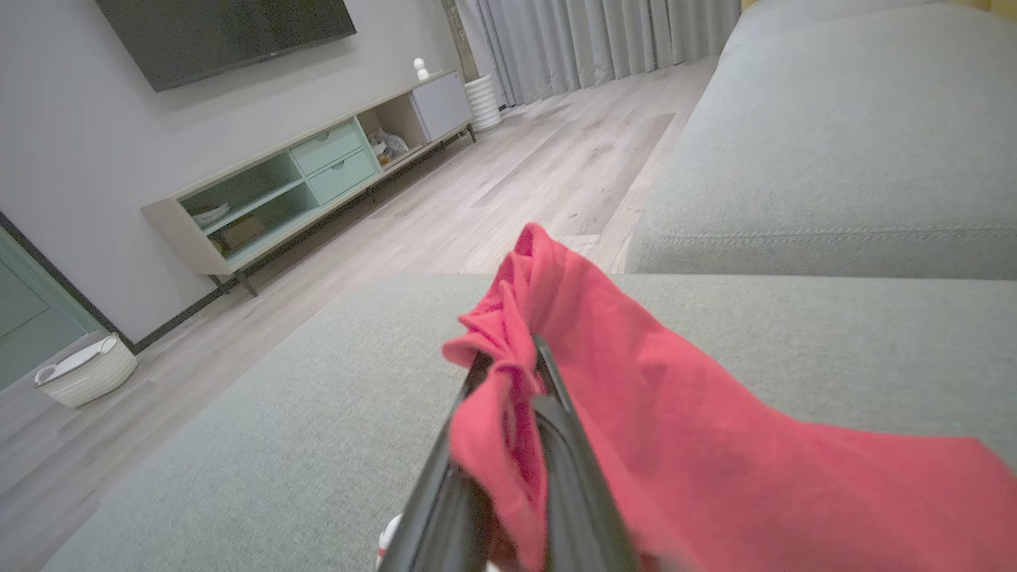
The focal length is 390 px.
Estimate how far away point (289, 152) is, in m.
1.798
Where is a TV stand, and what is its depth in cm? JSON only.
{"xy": [288, 185], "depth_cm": 185.8}
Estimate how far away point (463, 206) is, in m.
1.783
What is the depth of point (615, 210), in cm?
126.8
